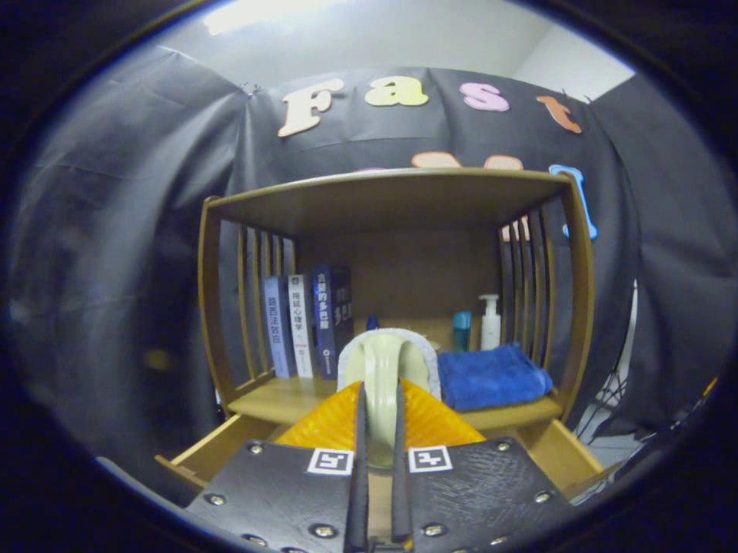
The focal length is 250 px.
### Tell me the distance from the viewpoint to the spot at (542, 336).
0.369m.

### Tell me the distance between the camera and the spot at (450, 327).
0.591m.

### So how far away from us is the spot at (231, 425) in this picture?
0.289m.

